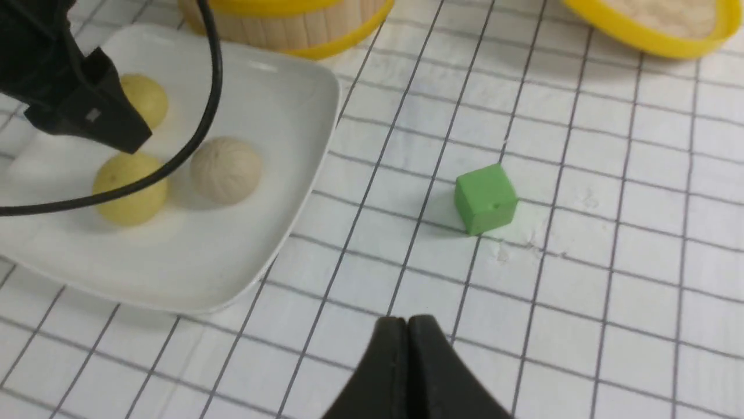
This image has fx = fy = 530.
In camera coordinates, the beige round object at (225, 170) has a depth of 38.1 cm.
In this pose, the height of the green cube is 3.6 cm.
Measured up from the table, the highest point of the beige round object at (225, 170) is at 5.3 cm.
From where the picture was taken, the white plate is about 39.0 cm away.
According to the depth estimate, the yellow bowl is 41.3 cm from the camera.
